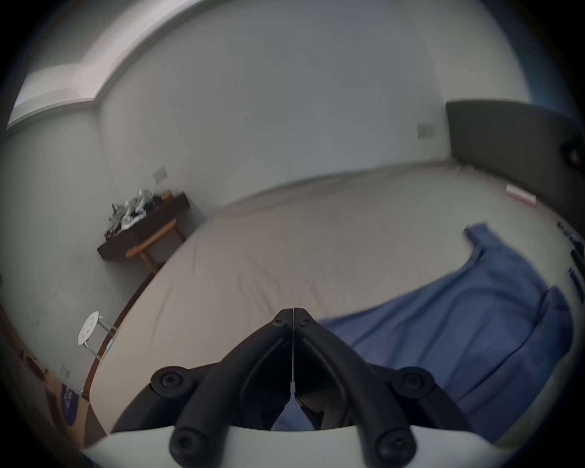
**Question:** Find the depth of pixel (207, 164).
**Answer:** About 111.8 centimeters from the camera.

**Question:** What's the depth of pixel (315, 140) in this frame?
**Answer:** The camera is 104.9 centimeters from pixel (315, 140).

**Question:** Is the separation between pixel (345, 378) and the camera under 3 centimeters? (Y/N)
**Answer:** N

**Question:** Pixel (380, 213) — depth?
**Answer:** 43.4 centimeters from the camera.

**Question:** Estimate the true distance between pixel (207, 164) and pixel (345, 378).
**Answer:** It's about 137.9 centimeters.

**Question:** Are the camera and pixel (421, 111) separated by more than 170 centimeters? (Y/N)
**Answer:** N

